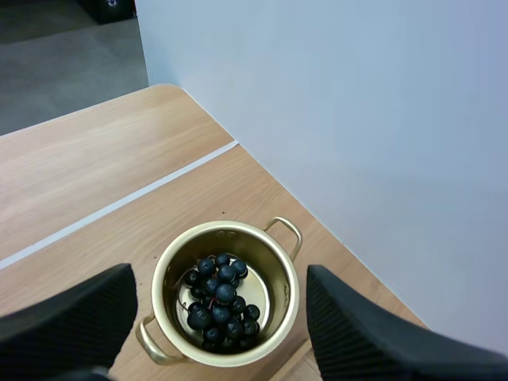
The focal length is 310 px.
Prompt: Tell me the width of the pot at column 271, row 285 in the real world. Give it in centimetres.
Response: 16.3

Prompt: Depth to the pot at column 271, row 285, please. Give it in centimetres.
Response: 40.4

